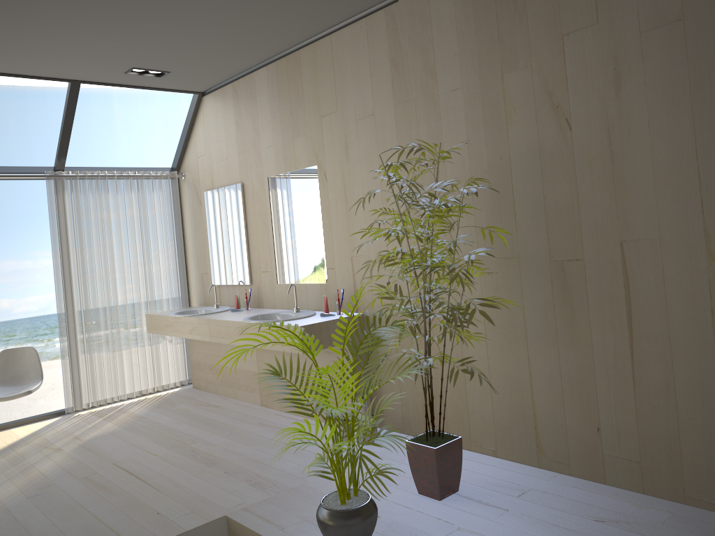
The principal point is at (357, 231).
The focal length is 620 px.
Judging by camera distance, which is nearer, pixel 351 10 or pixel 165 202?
pixel 351 10

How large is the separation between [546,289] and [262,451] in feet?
6.73

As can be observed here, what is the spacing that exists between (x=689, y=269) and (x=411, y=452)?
60.3 inches

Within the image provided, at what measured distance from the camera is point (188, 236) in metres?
6.10

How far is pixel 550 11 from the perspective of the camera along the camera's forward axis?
9.98ft

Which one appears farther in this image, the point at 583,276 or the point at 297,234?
the point at 297,234

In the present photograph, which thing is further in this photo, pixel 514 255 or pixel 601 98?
pixel 514 255

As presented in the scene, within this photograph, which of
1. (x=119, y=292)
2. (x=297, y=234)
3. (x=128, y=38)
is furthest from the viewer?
(x=119, y=292)

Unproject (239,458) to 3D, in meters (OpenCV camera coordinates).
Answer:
(-0.73, 1.41, 3.81)

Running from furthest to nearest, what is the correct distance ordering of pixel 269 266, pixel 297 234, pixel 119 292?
pixel 119 292 > pixel 269 266 > pixel 297 234

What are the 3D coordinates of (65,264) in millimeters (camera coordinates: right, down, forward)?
(-2516, 293, 5335)

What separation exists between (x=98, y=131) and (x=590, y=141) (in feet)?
47.3

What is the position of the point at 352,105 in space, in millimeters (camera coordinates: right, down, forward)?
(-31, -845, 4169)

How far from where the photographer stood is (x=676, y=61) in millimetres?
2620

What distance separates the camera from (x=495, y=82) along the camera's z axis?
3.31 m

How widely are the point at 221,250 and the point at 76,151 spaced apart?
36.1 feet

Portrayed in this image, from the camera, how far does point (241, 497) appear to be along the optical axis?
321 centimetres

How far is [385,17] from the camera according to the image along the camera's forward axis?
153 inches

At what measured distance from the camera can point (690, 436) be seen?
267 centimetres

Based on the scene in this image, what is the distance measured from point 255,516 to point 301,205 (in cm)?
232

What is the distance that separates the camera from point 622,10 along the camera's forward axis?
2779 millimetres

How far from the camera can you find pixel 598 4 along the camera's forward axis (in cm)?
286

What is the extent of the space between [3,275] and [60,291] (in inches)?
406
